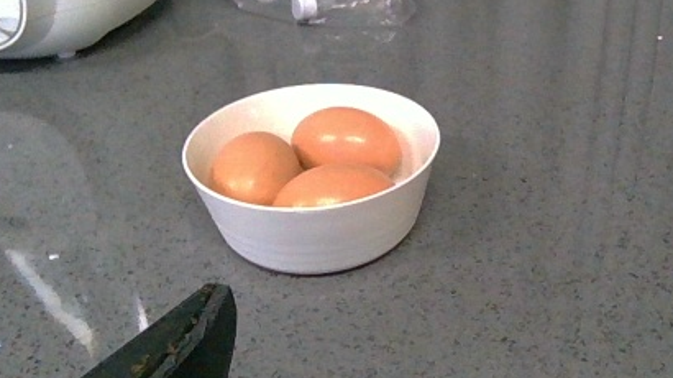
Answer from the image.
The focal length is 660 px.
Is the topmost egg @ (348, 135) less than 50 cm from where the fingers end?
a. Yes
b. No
a.
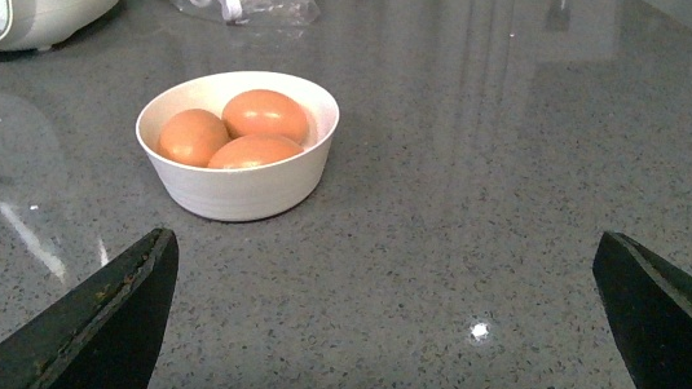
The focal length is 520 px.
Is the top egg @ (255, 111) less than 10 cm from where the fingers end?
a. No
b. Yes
a.
